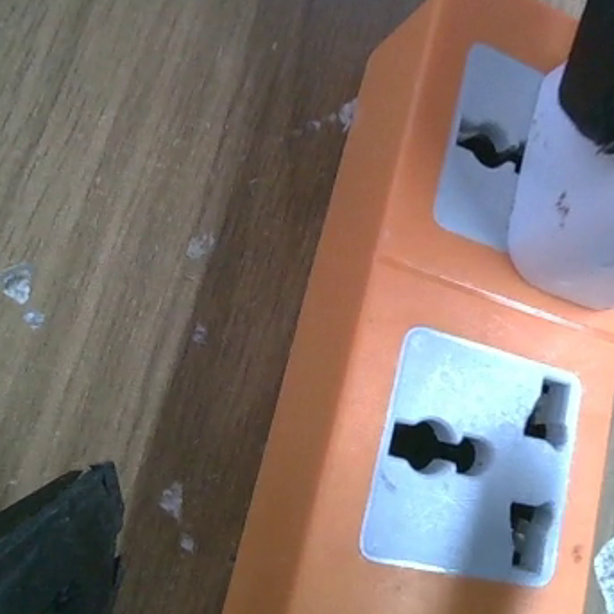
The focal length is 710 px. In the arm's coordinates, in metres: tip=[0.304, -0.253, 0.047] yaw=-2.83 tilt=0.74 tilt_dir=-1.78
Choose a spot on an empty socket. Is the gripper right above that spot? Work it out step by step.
Empty socket: pixel (469, 450)
Going straight down, the gripper lands at: (397, 506)
Gap right in the picture ~ 0.015 m
Gap up in the picture ~ 0.007 m
Picture right, in the arm's axes = (cos(yaw), sin(yaw)) = (cos(-2.83), sin(-2.83)) = (-0.952, -0.307)
Picture up, in the arm's axes = (-sin(yaw), cos(yaw)) = (0.307, -0.952)
Move = gap right * picture right + gap up * picture up = 0.015 * (-0.952, -0.307) + 0.007 * (0.307, -0.952) = (-0.012, -0.011) m
Goal = tip + move = (0.304, -0.253) + (-0.012, -0.011) = (0.292, -0.264) m
Distance to move = sqrt((-0.012)**2 + (-0.011)**2) = 0.016 m
Lined up (within 0.02 m)? 0.016 < 0.02, so yes
